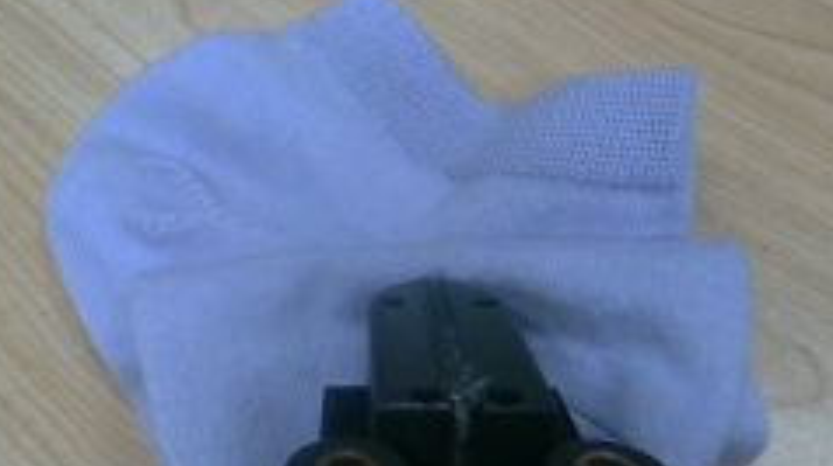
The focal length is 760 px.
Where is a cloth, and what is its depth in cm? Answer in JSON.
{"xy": [299, 173], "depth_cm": 10.7}
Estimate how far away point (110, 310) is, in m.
0.105
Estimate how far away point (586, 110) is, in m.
0.100
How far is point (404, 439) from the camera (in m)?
0.074
